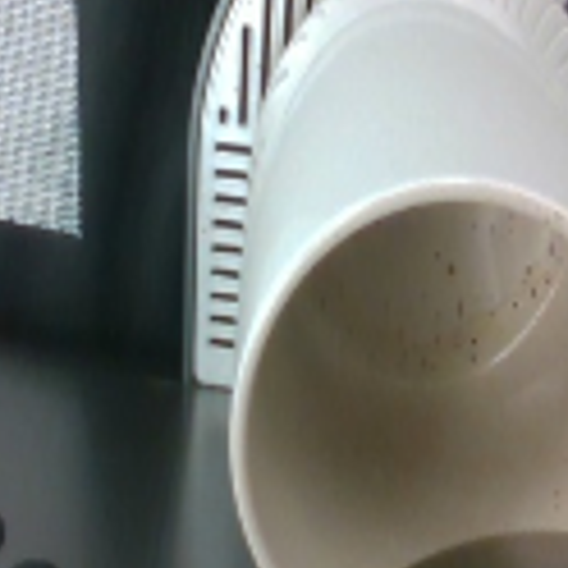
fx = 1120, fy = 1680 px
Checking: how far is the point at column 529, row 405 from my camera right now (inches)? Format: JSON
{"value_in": 12.4}

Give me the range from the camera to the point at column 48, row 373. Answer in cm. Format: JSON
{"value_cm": 35.8}

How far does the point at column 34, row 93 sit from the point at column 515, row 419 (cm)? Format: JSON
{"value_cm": 15.9}

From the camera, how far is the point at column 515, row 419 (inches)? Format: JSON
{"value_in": 12.5}

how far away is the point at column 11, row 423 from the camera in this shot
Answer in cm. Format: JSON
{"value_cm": 34.0}

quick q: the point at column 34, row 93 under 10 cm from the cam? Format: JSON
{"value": false}

